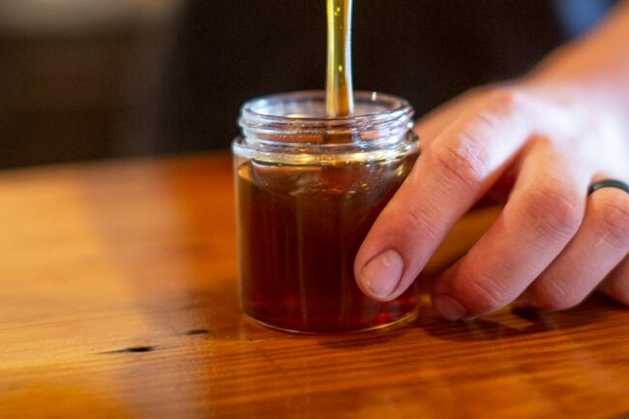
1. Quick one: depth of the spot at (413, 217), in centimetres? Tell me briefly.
Around 52.1cm.
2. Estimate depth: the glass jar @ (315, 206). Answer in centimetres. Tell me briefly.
Maybe 52.4cm.
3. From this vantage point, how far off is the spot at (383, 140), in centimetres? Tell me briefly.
I'd say 53.9cm.
